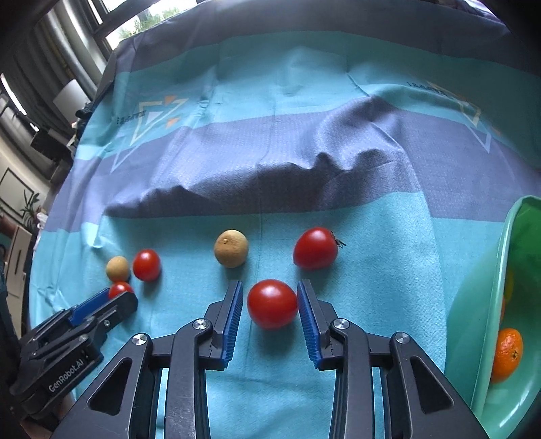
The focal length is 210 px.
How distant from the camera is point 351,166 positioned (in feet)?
0.451

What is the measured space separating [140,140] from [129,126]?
10.5 centimetres

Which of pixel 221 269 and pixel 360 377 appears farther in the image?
pixel 221 269

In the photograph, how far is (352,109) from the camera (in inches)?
7.11

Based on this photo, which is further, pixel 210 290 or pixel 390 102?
pixel 390 102

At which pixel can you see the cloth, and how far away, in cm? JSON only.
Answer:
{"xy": [271, 189], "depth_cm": 15.5}

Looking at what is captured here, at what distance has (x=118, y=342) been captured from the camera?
14.1cm

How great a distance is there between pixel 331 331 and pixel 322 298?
5.9cm

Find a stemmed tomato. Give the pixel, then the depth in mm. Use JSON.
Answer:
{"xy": [315, 248], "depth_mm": 129}

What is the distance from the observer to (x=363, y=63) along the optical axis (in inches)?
10.18

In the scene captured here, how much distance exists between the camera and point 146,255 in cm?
15.6

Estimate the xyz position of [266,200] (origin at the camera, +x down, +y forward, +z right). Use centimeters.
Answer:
(-2.4, 15.8, -0.2)

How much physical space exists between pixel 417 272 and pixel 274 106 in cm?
25.3

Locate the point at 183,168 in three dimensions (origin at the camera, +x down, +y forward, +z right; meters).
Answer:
(-0.064, 0.190, -0.086)

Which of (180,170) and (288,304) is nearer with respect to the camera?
(288,304)

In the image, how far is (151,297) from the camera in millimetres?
158

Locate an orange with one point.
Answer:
[506, 354]

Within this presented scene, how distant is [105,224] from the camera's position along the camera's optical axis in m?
0.179

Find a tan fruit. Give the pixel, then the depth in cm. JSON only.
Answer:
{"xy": [231, 248], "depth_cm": 14.2}

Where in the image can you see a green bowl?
[487,324]

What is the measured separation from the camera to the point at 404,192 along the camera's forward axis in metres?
0.119

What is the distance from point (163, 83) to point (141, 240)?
0.380m
